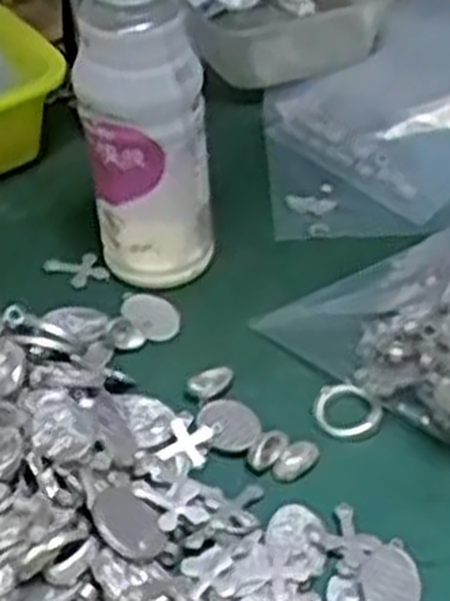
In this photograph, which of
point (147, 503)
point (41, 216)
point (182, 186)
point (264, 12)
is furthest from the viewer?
point (264, 12)

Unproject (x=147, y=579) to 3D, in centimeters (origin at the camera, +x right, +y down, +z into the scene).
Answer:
(-3.5, 12.5, 44.9)

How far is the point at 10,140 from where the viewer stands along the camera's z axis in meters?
0.703

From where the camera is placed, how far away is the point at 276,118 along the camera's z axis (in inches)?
29.90

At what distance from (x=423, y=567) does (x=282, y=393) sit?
0.132 meters

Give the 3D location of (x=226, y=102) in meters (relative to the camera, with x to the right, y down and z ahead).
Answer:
(0.002, -0.143, 0.765)

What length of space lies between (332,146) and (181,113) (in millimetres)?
200

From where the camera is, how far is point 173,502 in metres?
0.490

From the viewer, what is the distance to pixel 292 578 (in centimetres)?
45.9

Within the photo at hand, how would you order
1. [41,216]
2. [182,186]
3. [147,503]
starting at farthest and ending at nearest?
[41,216] → [182,186] → [147,503]

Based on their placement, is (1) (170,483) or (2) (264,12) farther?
(2) (264,12)

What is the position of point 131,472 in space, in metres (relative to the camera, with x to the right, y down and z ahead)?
(-0.046, 0.085, 0.500)

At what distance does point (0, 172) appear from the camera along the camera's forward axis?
717 millimetres

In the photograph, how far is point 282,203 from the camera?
0.690 metres

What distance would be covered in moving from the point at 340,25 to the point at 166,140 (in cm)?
28.4

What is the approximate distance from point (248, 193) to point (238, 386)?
6.58 inches

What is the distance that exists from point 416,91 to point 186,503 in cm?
38.1

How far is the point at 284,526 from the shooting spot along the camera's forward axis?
1.608ft

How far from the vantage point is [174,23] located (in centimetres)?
53.7

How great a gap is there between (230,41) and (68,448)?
1.279ft

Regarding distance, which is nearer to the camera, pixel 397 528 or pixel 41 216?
pixel 397 528

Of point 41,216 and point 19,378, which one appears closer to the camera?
point 19,378

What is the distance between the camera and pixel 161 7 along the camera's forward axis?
53.0 cm
